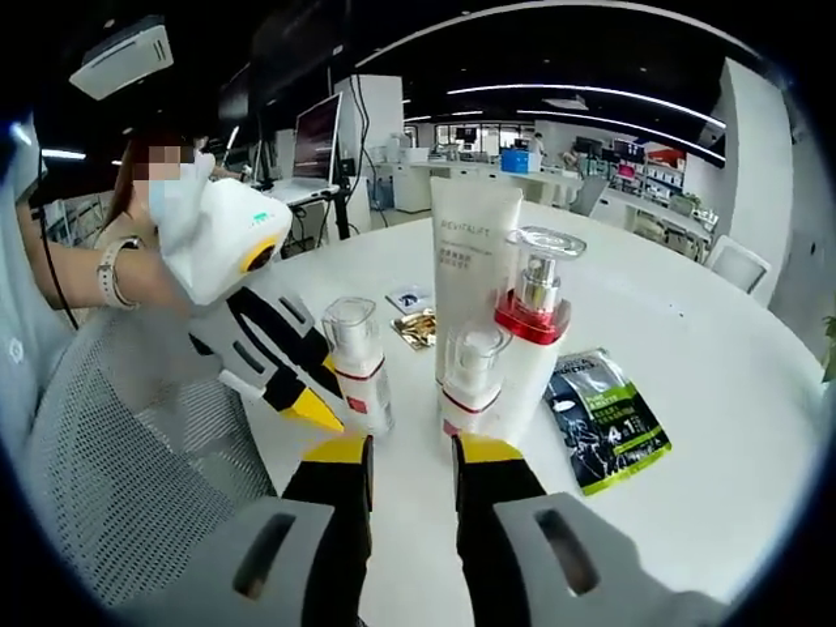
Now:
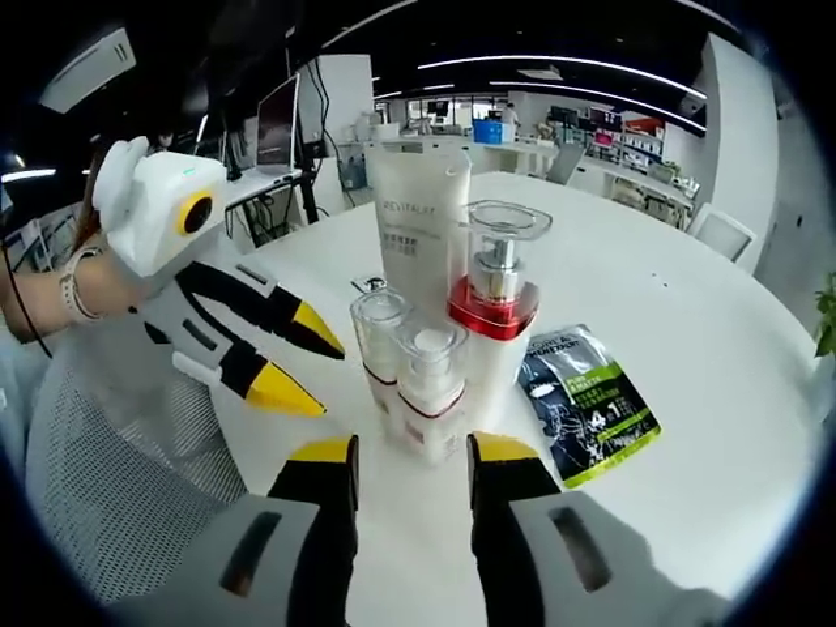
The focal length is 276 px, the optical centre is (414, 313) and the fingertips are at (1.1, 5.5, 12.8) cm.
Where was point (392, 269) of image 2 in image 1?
[444, 281]
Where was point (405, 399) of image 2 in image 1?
[447, 393]
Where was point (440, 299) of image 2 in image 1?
[489, 307]
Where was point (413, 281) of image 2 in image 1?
[464, 291]
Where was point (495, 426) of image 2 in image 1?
[523, 431]
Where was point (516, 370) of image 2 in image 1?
[547, 376]
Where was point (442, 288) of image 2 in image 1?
[490, 297]
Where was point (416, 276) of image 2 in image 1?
[467, 287]
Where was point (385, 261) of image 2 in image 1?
[438, 274]
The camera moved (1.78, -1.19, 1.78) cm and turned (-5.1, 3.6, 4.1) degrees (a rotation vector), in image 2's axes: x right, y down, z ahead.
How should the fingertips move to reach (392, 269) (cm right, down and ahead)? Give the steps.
Same point in image 1: (444, 281)
Lens distortion: small
With the camera's turn undone = (444, 281) rotated by (5.1, -3.6, -4.1) degrees = (424, 255)
Shift in x = 424 − 392 = 32 px
Pixels from centre = 424 − 414 = 10 px
Depth = (focal length × move right − pixels from centre × move ahead) ÷ shift = (276 × 1.78 − 10 × 1.78) ÷ 32 = (491.28 − 17.8) ÷ 32 = 473.48 ÷ 32 = 14.8 cm
Right of the camera = (x − centre x) × depth ÷ focal length = (392 − 414) × 14.8 ÷ 276 = -1.2 cm
Down from the camera = (y − centre y) × depth ÷ focal length = (269 − 313) × 14.8 ÷ 276 = -2.4 cm
Offset = (right, down, depth) − fingertips = (-1.2, -2.4, 14.8) − (1.1, 5.5, 12.8) = (-2.3, -7.9, 2.0) cm
Between the fingers? no
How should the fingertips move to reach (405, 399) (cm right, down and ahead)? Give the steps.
Same point in image 1: (447, 393)
Lens distortion: small
With the camera's turn undone = (447, 393) rotated by (5.1, -3.6, -4.1) degrees = (434, 365)
Shift in y = 365 − 399 = -34 px
Pixels from centre = 365 − 313 = 52 px
Depth = (focal length × move down − pixels from centre × move ahead) ÷ shift = (276 × (-1.19) − 52 × 1.78) ÷ (-34) = (-328.44 − 92.56) ÷ (-34) = -421 ÷ (-34) = 12.4 cm
Right of the camera = (x − centre x) × depth ÷ focal length = (405 − 414) × 12.4 ÷ 276 = -0.4 cm
Down from the camera = (y − centre y) × depth ÷ focal length = (399 − 313) × 12.4 ÷ 276 = 3.9 cm
Offset = (right, down, depth) − fingertips = (-0.4, 3.9, 12.4) − (1.1, 5.5, 12.8) = (-1.5, -1.6, -0.4) cm
Between the fingers? maybe
